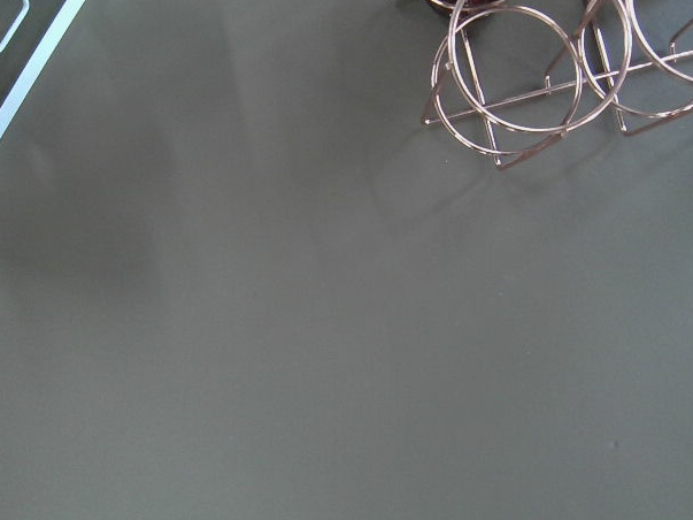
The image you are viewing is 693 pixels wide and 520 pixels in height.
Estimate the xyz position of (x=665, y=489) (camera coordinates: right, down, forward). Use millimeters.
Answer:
(226, 162, 374)

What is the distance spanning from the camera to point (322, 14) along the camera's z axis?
0.375 m

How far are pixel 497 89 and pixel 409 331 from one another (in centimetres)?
18.0

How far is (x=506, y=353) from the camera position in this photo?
375mm

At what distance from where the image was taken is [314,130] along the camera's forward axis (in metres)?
0.376

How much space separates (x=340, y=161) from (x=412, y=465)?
220 mm

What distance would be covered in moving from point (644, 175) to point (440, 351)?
18.8 centimetres

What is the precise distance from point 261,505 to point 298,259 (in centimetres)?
17.7

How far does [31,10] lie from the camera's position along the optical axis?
1.222 feet

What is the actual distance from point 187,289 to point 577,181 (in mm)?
284

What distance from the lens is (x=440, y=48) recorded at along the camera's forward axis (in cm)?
37.0

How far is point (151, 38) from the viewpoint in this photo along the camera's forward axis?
37.7cm

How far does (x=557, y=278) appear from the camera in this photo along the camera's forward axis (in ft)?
1.227

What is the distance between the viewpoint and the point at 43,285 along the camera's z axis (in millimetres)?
380

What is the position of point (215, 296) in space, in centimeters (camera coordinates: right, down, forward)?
(-9.3, 2.6, 37.8)

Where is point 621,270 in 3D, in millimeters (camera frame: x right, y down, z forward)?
(192, 8, 373)

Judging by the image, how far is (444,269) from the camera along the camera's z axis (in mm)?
375

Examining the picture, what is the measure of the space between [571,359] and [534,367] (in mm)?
26
